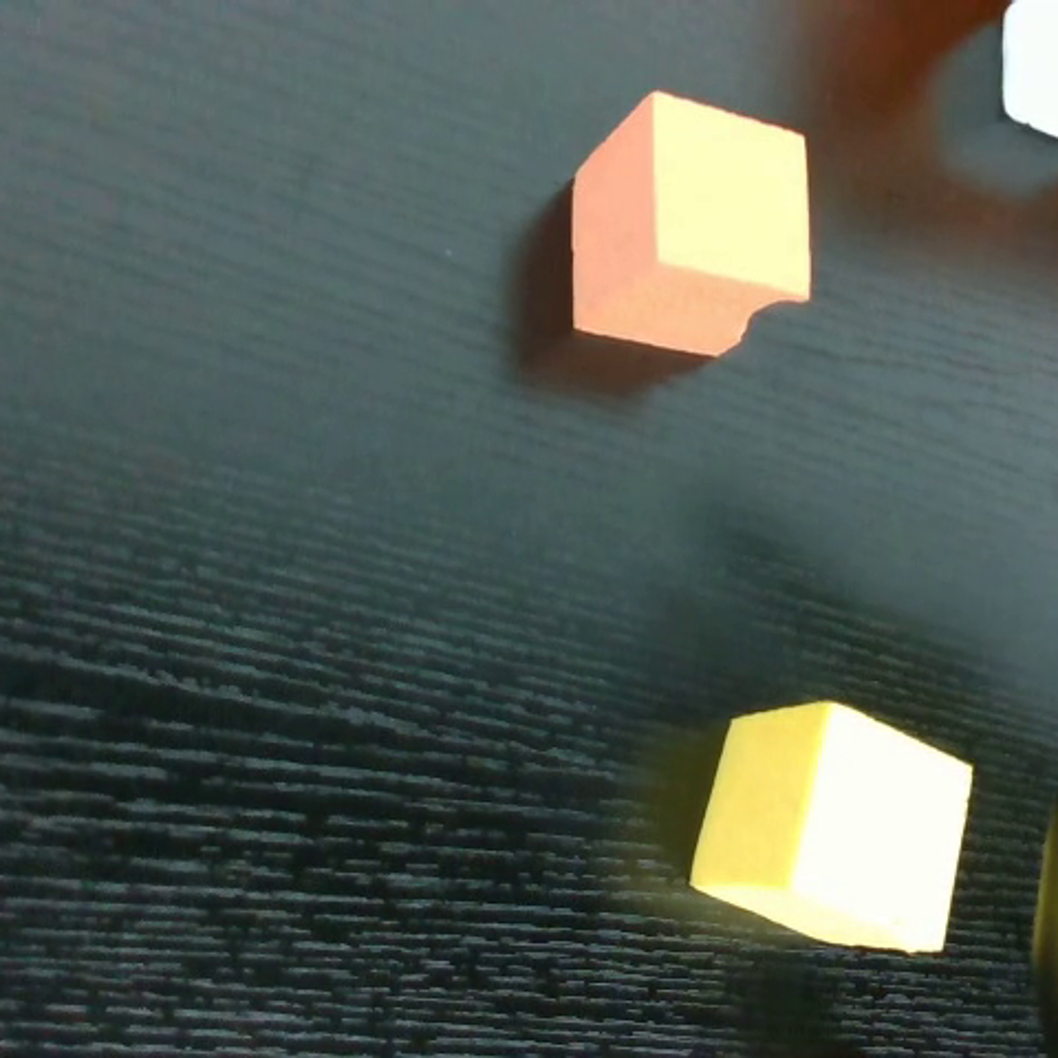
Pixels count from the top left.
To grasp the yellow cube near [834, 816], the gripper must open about 2.0 inches.
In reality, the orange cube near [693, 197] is 2.0 inches wide.
